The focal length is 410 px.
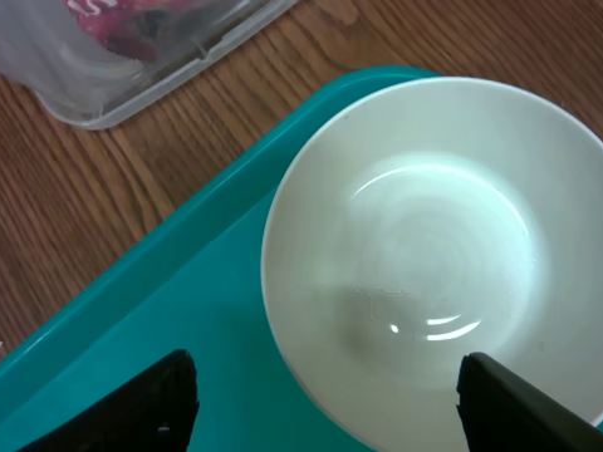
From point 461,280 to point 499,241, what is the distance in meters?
0.020

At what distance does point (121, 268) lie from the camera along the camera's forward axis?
16.9 centimetres

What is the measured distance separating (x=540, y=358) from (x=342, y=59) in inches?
5.84

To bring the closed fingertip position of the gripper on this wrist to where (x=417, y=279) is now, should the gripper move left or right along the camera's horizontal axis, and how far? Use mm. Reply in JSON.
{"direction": "right", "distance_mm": 39}

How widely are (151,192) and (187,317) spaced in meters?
0.059

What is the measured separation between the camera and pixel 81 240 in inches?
7.50

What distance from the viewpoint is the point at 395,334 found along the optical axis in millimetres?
155

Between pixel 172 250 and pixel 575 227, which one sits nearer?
pixel 575 227

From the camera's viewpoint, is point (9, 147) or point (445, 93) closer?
point (445, 93)

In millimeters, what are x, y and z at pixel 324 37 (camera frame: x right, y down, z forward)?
(11, -89, 191)

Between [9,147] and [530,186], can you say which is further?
[9,147]

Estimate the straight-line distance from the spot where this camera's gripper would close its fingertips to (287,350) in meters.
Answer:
0.030

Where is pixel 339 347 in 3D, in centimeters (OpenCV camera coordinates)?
(1.4, 4.4, 14.9)

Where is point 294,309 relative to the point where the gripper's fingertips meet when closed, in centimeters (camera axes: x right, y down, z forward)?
(-0.8, -0.7, 4.1)

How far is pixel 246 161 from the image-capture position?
166mm

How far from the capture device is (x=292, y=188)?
0.131 m

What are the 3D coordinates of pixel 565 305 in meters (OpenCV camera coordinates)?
(0.089, 0.027, 0.132)

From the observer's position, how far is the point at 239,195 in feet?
0.568

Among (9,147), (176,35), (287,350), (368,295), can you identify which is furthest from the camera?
(9,147)

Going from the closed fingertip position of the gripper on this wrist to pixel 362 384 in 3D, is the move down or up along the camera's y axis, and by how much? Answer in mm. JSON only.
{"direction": "down", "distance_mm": 20}

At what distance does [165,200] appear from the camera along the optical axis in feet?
0.620

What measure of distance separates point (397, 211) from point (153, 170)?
0.113 m

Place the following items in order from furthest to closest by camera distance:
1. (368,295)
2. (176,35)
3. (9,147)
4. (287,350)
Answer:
(9,147)
(176,35)
(368,295)
(287,350)

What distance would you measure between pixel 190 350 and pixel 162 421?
0.328 feet

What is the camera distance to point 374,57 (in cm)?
18.7

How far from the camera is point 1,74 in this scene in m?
0.205

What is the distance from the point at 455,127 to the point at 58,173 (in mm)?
176
